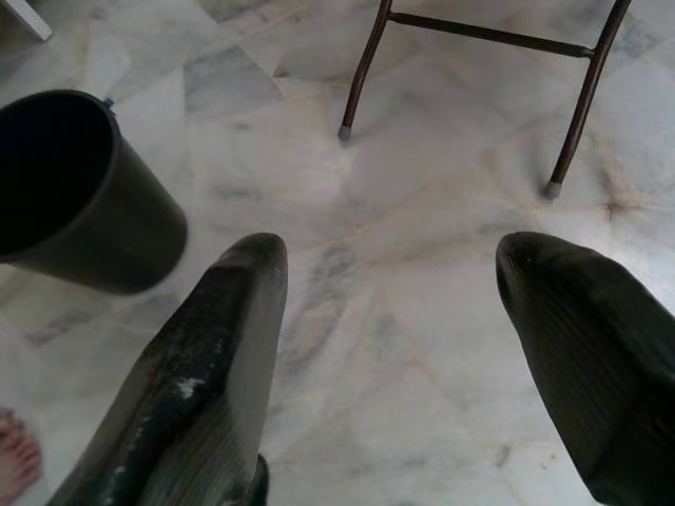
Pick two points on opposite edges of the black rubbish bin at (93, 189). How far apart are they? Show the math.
True size: about 32.6 cm
Edges: (93, 97), (93, 287)
Size in the image = 287 - 97 = 190 px
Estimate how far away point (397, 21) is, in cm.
83.5
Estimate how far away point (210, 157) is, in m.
0.917
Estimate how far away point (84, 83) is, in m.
1.051
